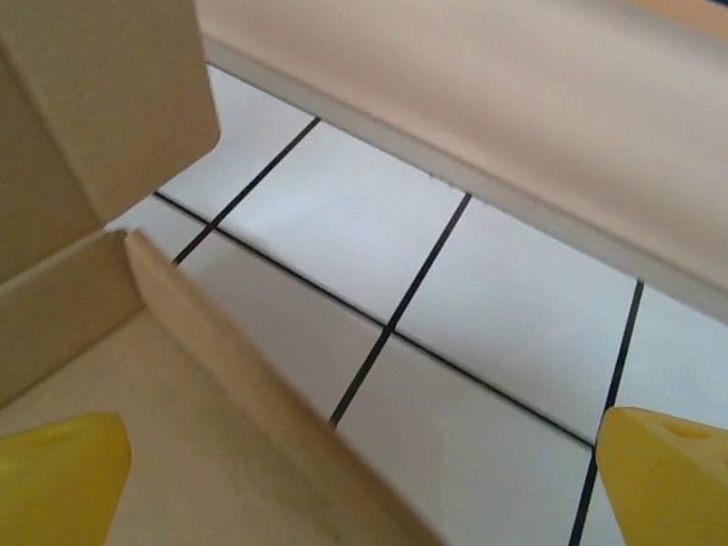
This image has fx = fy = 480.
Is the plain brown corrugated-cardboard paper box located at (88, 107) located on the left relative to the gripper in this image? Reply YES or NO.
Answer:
YES
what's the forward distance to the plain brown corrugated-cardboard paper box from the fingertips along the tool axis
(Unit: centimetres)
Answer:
I'd say 7.0 cm.
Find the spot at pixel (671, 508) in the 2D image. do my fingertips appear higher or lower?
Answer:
The fingertips are higher in the 2D image.
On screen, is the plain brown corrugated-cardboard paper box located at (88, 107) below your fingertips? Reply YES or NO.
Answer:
NO.
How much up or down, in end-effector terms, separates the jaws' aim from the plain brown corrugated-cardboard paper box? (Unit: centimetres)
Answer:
I'd say 5.1 cm up.
